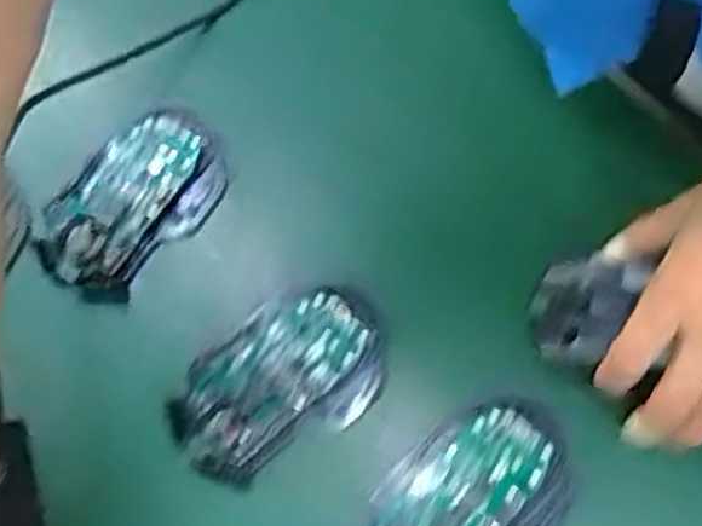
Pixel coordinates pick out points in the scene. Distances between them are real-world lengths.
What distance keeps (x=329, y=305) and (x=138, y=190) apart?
4.93 inches

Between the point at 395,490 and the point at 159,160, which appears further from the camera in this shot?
the point at 159,160

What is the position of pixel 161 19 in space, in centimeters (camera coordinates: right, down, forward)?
(-10.6, -13.7, 55.1)

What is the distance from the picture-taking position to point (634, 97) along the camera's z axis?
551 millimetres

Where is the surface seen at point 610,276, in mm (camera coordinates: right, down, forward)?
(129, 7, 463)

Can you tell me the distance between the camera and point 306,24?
56.0 cm

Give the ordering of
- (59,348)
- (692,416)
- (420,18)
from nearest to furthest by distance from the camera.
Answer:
(692,416)
(59,348)
(420,18)

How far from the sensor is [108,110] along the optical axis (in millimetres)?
540

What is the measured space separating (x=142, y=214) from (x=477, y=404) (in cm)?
20.6

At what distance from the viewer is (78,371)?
509 millimetres

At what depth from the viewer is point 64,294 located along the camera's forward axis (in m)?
0.519

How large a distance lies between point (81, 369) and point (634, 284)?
28.8cm

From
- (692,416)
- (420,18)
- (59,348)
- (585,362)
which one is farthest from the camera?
(420,18)

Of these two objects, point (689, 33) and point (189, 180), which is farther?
point (189, 180)

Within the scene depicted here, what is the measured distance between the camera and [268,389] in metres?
0.481

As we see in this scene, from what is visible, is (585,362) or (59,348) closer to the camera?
(585,362)

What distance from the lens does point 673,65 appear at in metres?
0.455

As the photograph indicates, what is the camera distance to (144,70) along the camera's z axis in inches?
21.68

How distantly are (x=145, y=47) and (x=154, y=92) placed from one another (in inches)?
0.98

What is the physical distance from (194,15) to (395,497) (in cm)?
29.8

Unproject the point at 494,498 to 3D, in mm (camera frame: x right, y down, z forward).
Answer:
(68, 112, 446)

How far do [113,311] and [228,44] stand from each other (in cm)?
16.9

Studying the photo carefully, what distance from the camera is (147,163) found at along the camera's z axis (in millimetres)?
533
